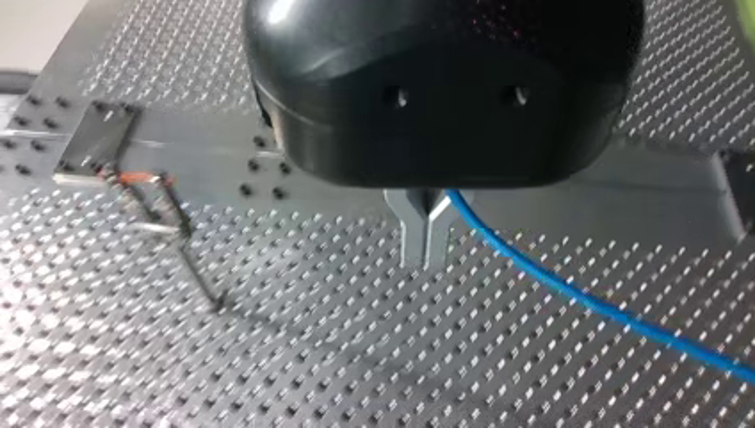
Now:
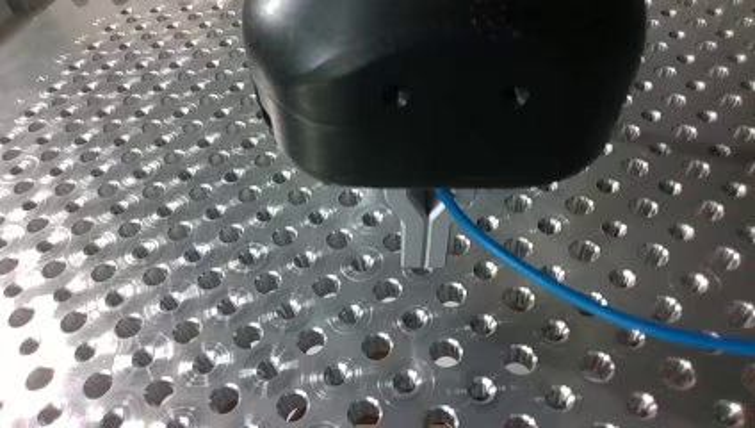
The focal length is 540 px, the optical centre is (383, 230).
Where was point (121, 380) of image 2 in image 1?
out of view
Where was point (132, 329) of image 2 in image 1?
out of view
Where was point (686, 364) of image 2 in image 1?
out of view
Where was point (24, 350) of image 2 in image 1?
out of view
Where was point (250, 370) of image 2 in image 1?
out of view
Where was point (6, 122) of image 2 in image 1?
out of view
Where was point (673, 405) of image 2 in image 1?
out of view
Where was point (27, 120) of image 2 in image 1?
out of view
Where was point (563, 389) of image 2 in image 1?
out of view
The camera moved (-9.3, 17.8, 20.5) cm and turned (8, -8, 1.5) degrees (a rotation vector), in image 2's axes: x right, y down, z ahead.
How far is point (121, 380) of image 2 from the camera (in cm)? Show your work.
In image 1: out of view, so can't triangulate
Estimated depth ≈ 16.1 cm
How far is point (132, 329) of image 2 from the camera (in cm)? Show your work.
In image 1: out of view, so can't triangulate
Estimated depth ≈ 17.4 cm
